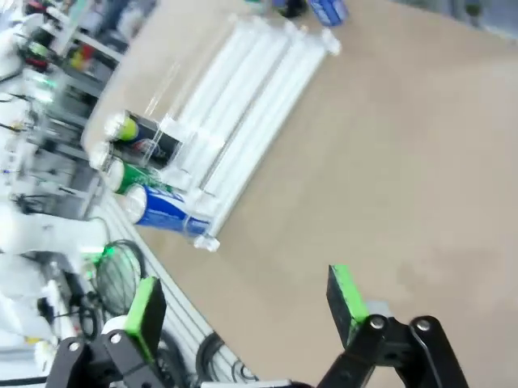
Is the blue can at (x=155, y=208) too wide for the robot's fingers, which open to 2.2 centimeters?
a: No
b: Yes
b
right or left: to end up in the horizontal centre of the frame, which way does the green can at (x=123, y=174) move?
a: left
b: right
b
